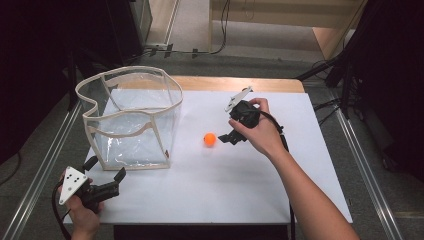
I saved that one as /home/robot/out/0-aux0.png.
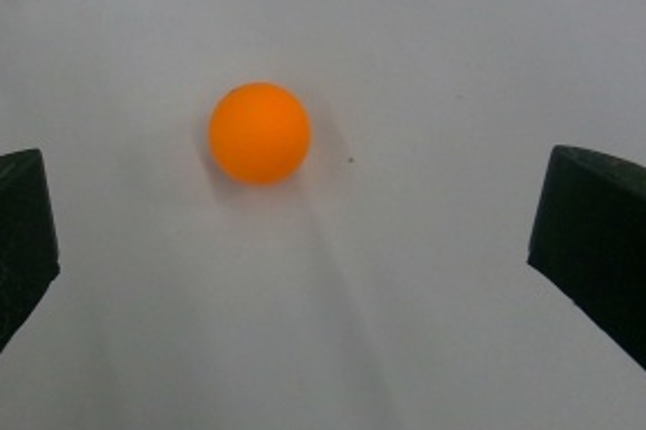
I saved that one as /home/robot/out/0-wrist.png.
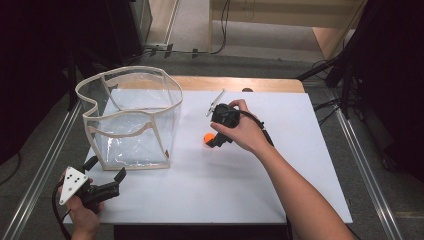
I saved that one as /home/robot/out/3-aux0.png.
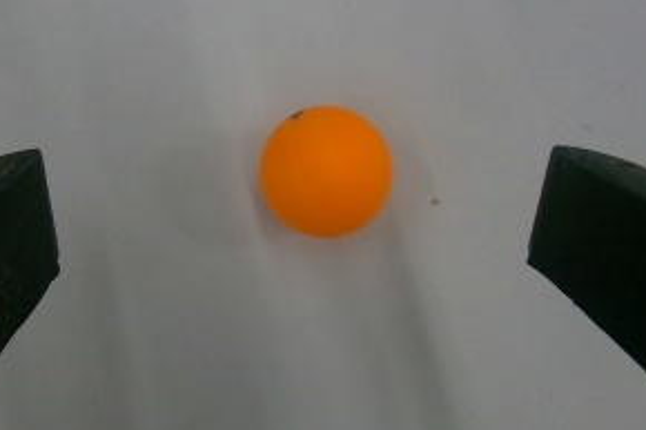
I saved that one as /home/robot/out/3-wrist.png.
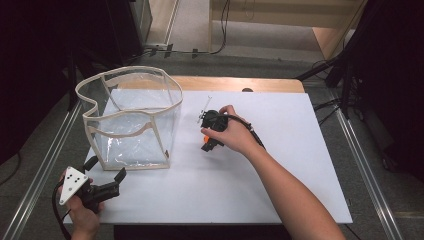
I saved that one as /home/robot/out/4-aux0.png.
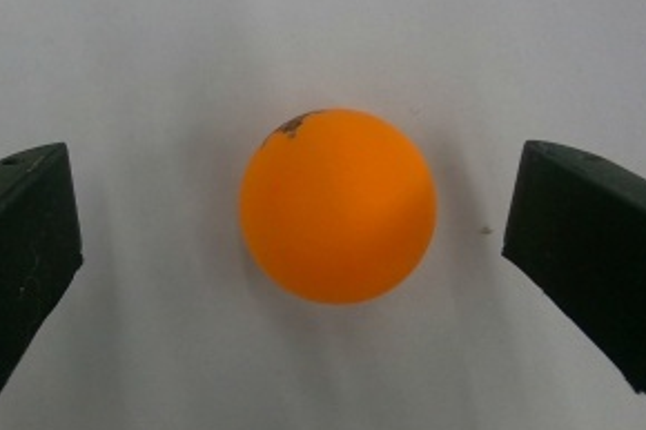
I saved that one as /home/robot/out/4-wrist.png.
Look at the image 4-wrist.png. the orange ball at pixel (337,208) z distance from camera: 87mm
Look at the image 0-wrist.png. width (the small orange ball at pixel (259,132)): 39mm
